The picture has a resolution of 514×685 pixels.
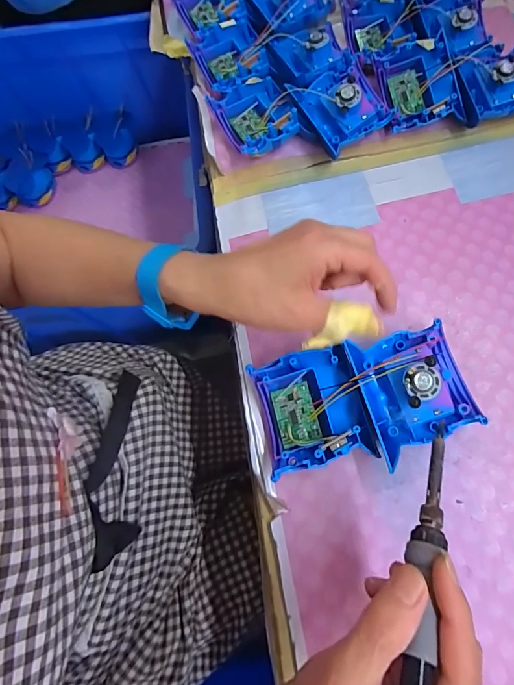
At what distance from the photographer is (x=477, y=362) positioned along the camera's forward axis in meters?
0.315

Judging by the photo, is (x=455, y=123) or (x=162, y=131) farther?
(x=162, y=131)

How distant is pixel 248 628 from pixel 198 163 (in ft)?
1.785

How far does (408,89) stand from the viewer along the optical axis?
1.146 feet

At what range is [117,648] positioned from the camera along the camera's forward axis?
430mm

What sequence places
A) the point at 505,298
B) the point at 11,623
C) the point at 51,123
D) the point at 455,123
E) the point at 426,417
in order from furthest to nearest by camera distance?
the point at 51,123
the point at 455,123
the point at 505,298
the point at 426,417
the point at 11,623

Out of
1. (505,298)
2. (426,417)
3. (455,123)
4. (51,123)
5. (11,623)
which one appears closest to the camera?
(11,623)

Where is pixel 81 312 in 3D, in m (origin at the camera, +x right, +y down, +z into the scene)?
(-0.262, -0.056, 0.643)

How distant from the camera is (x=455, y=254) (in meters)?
0.334

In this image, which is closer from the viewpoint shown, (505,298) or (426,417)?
(426,417)

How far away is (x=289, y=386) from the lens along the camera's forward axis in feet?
1.040

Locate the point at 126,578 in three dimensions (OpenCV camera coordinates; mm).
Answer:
(-111, 204, 417)

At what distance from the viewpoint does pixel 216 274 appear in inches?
9.65

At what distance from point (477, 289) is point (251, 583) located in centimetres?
38.2

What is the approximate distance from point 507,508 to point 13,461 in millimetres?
322

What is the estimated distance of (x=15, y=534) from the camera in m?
0.237

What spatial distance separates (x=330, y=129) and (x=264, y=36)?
0.128 m

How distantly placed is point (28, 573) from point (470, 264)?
37.3cm

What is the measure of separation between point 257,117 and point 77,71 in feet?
1.712

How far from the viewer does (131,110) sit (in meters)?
0.765

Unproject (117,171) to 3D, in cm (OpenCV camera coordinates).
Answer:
(-29.8, -38.0, 84.6)

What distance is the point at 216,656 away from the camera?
482 millimetres

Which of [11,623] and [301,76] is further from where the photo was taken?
[301,76]
